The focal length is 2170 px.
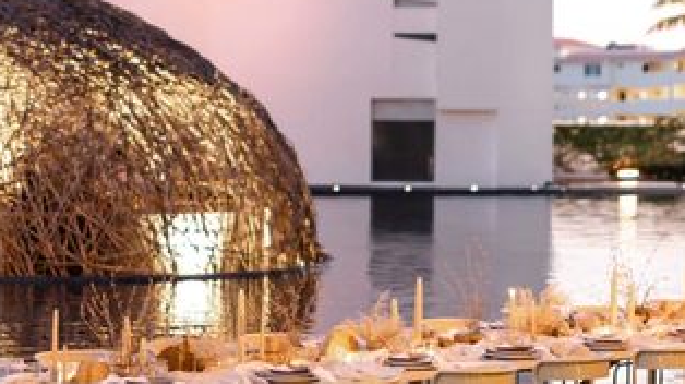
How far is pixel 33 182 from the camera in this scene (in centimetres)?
2056

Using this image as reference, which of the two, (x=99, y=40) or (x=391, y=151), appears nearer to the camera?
(x=99, y=40)

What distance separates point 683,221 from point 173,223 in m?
16.5

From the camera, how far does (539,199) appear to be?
45923 mm

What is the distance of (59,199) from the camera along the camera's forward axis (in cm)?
2060

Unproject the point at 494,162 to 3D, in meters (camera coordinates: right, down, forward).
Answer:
(3.41, -0.66, 49.30)

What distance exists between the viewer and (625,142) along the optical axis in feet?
206

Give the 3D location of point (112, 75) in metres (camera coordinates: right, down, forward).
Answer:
(-2.27, -1.15, 21.35)

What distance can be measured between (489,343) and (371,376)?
4.29ft

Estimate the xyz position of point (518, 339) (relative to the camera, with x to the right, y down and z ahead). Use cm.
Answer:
(83, 70, 1037)

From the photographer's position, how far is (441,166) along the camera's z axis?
48838 mm

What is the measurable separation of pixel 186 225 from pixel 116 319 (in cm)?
435

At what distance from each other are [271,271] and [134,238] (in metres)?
1.90

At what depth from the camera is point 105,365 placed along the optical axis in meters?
8.96

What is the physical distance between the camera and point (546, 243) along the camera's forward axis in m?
28.8

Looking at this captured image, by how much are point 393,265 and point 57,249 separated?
477 centimetres

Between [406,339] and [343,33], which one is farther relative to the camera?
[343,33]

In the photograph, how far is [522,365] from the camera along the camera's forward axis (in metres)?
9.70

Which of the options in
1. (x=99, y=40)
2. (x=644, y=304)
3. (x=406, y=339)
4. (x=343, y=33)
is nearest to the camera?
(x=406, y=339)

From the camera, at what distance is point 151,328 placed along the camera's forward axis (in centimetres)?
1638

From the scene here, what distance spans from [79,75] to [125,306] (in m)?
3.61

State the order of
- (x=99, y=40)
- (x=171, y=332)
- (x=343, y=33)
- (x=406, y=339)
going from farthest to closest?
(x=343, y=33) > (x=99, y=40) > (x=171, y=332) > (x=406, y=339)
